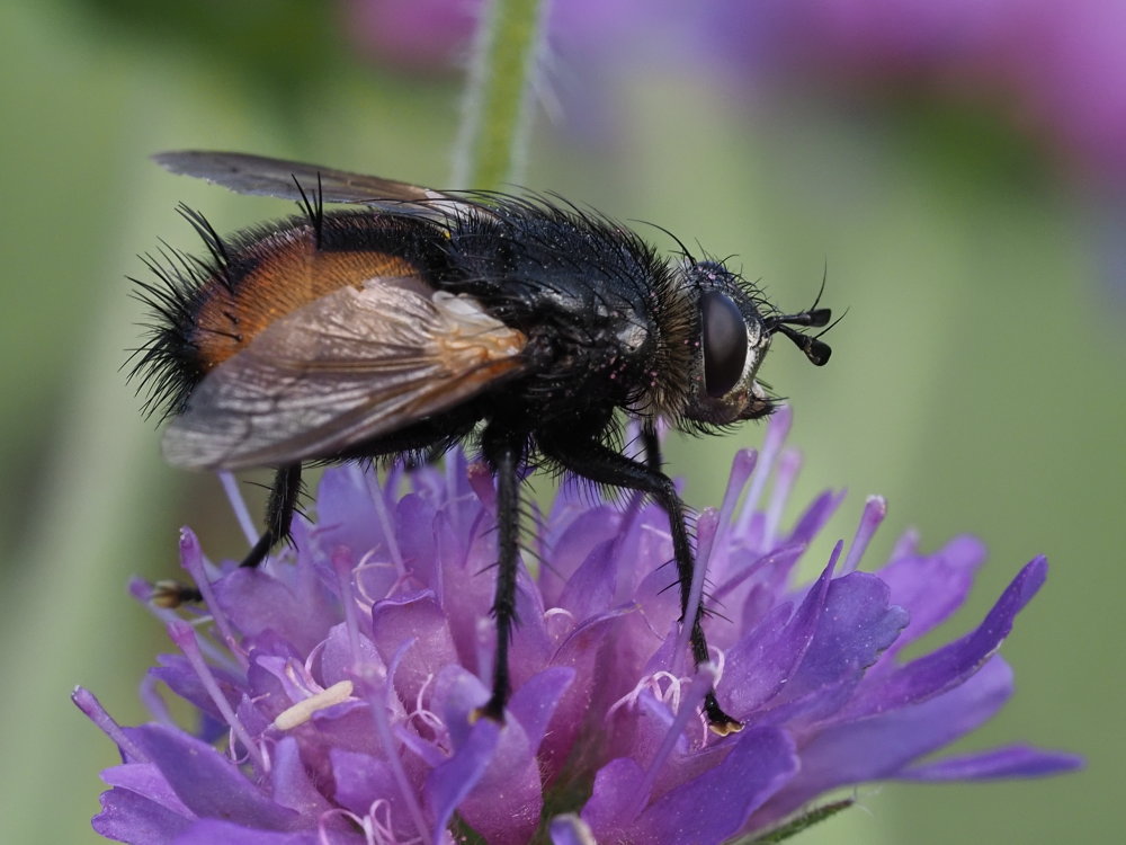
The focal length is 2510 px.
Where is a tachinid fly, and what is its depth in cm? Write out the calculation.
Pixel: (449, 349)
Edges: (140, 293), (821, 361)
Span in pixels = sqrt((821 - 140)^2 + (361 - 293)^2) = 684 px
Physical span: about 1.3 cm
Depth = focal length * physical span / span in pixels = 2510 * 1.3 / 684 = 4.8 cm
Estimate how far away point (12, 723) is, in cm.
6.8
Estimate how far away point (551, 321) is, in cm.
4.9
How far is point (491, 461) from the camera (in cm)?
5.0
